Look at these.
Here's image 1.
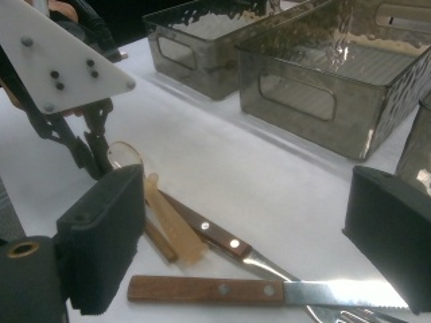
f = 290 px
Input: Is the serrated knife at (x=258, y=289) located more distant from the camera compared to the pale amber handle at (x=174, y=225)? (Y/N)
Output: N.
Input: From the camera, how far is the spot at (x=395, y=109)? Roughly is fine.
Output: Around 25 cm.
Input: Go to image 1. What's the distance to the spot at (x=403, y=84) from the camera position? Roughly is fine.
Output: Around 24 cm.
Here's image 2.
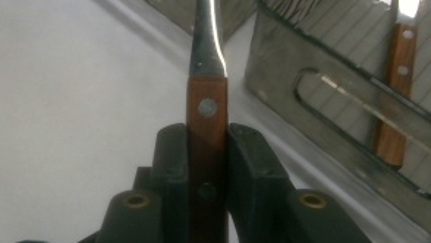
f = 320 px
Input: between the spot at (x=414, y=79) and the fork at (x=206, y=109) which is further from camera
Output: The spot at (x=414, y=79).
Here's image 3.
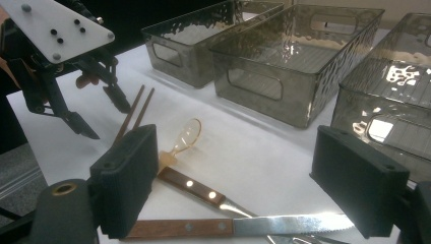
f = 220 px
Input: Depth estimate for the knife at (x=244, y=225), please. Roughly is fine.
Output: Around 18 cm.
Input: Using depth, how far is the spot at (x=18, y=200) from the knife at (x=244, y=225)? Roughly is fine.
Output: Around 129 cm.
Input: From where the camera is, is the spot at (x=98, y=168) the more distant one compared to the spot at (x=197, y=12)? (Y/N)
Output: N.
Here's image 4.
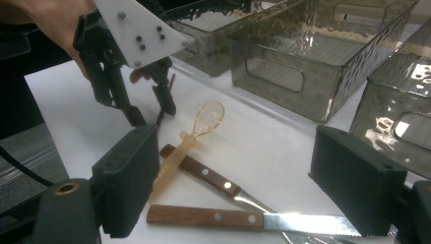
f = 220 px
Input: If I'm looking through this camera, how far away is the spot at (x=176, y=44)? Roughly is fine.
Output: Around 21 cm.
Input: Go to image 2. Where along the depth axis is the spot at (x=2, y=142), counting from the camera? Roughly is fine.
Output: Around 19 cm.
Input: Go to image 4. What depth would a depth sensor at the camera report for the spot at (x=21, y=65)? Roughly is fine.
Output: Around 108 cm.
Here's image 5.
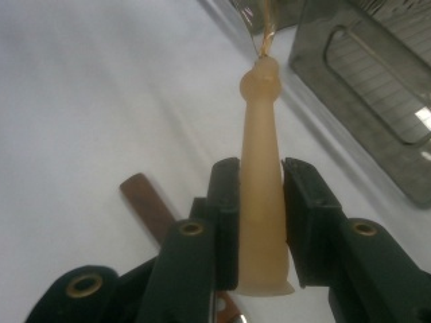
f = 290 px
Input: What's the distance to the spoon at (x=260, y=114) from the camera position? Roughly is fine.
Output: Around 9 cm.
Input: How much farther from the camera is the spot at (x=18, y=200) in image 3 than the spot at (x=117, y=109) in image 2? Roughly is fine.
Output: 81 cm.
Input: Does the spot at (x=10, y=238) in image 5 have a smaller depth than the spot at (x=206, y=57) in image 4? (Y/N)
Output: Y.
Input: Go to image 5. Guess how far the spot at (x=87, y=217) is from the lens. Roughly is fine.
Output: Around 18 cm.
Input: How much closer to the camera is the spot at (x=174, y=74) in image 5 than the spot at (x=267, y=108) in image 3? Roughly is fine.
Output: 6 cm.
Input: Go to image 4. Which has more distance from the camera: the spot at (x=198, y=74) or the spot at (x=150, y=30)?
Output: The spot at (x=198, y=74).
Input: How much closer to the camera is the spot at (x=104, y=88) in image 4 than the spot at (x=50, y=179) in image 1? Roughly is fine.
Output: 7 cm.
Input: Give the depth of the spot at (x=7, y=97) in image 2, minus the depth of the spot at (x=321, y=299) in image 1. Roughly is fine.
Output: 3 cm.
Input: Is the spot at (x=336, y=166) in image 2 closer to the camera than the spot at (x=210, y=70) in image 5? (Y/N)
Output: Y.
